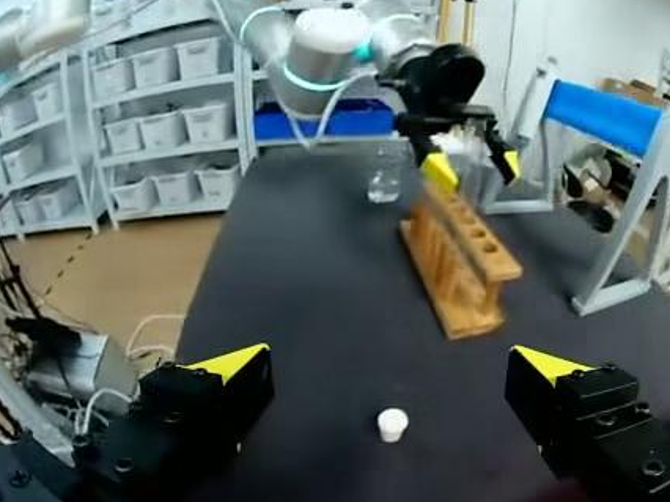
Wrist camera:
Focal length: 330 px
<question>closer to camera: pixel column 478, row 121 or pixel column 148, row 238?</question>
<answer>Pixel column 478, row 121</answer>
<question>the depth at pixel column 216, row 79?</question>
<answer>1.72m</answer>
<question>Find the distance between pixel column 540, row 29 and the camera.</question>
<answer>2.00m</answer>
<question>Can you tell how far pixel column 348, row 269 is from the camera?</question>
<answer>0.45m</answer>
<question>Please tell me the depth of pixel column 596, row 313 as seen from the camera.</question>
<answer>0.32m</answer>
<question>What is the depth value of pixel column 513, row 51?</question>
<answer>2.13m</answer>
